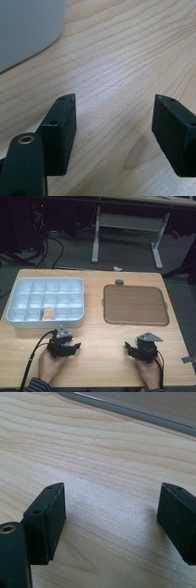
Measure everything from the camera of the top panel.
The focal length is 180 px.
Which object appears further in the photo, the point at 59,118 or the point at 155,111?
the point at 155,111

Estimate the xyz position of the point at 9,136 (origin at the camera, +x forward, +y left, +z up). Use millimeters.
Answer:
(101, 50, -22)

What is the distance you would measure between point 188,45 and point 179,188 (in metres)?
0.117

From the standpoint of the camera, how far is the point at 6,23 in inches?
3.61

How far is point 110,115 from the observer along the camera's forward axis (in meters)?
0.117

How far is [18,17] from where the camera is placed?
0.309 feet

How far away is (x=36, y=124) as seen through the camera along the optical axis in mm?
107

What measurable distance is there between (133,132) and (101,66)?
0.053m

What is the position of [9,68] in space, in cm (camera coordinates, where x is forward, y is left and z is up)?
(12.2, 5.9, 2.0)

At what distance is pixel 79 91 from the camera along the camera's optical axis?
12.2 cm

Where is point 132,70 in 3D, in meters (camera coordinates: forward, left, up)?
(0.136, -0.026, 0.020)

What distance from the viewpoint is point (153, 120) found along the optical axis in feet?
0.355

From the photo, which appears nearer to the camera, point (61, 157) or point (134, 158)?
point (61, 157)

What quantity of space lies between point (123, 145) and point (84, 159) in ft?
0.081

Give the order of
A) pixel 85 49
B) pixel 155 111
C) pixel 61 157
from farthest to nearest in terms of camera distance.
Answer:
pixel 85 49 > pixel 155 111 > pixel 61 157

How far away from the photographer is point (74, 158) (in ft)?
0.331

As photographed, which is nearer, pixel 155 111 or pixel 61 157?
pixel 61 157

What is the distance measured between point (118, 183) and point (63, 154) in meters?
0.044

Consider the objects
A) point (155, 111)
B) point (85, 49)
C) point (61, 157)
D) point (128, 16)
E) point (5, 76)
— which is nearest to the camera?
point (61, 157)

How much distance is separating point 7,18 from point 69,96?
4.9 cm

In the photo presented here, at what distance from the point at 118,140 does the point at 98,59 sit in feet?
0.202

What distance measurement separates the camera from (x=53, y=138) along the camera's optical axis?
0.068 meters

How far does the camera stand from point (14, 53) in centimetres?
11.2
